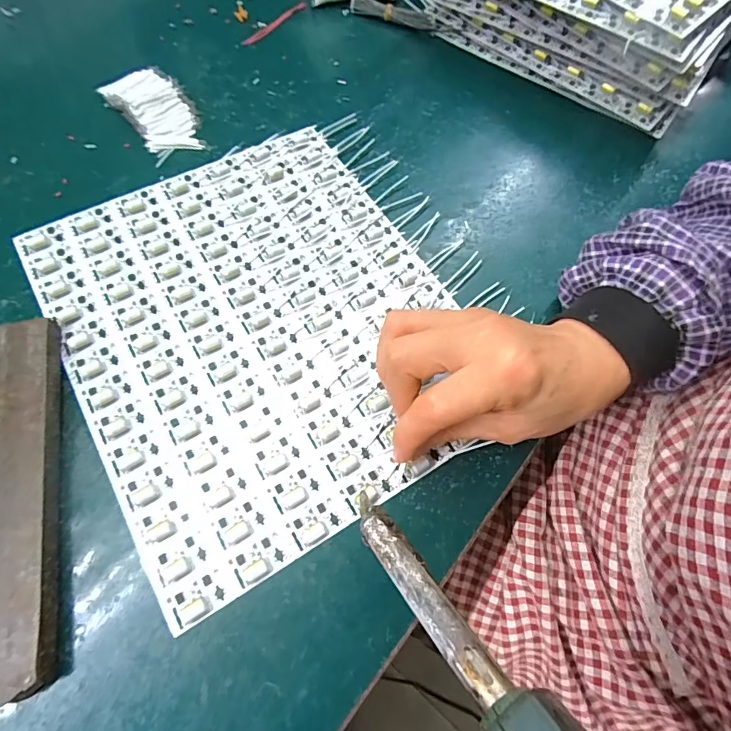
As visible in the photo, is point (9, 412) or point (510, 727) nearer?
point (510, 727)

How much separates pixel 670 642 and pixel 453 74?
1.572ft

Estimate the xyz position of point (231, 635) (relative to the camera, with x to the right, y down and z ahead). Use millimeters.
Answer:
(-68, 137, 230)

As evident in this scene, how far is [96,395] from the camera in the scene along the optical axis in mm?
277

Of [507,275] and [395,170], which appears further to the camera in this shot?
[395,170]

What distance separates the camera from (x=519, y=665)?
0.320 metres

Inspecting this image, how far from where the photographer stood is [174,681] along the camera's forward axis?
220 mm

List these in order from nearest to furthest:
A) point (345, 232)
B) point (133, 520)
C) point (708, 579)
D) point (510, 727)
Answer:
point (510, 727), point (708, 579), point (133, 520), point (345, 232)

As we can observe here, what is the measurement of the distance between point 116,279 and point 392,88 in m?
0.291

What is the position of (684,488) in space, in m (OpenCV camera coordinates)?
(0.161, 0.062, 0.229)

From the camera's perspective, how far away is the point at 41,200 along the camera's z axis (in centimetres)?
33.8

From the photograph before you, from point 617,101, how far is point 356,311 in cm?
30.9

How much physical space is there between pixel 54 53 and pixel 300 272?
33.2 cm

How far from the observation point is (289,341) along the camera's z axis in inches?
11.72

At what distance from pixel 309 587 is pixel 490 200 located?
0.998ft

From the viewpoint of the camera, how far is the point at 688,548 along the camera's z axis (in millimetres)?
215

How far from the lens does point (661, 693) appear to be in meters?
0.274

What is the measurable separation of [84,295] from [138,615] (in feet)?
0.670

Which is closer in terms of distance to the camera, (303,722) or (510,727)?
(510,727)

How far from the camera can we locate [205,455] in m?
0.265

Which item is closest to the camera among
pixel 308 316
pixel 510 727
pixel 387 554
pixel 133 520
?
pixel 510 727

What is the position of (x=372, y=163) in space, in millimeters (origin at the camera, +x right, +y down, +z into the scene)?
(6, -165, 369)

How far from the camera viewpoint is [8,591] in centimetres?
22.0
